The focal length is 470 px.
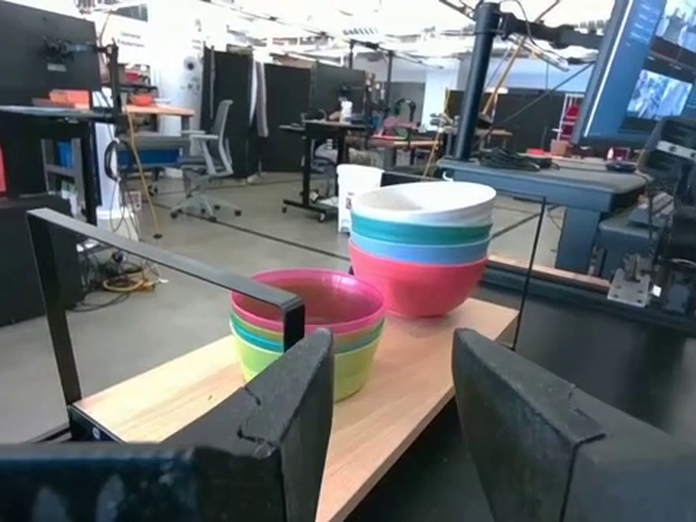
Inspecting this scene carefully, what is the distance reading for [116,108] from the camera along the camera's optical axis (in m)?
2.721

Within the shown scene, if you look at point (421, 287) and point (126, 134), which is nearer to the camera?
point (421, 287)

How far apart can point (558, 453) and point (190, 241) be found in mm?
3580

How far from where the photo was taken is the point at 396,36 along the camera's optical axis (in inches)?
186.24

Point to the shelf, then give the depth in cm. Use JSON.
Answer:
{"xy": [392, 392], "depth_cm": 36.6}

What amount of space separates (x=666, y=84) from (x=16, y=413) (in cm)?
201.6

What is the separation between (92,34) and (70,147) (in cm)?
70.4

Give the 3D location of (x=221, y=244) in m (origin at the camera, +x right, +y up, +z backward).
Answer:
(-0.919, 0.120, -3.411)

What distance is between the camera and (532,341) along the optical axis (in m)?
0.570

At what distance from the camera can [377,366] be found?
1.321 feet

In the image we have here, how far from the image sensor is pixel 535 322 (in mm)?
631

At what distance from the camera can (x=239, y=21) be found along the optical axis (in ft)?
16.065

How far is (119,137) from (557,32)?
2.699 metres

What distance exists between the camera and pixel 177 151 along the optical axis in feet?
12.683

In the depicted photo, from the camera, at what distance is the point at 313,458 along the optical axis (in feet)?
0.262

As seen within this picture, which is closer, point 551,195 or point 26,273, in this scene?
point 551,195

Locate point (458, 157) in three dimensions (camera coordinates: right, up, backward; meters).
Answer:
(0.291, 0.272, -1.234)

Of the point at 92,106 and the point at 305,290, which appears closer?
the point at 305,290
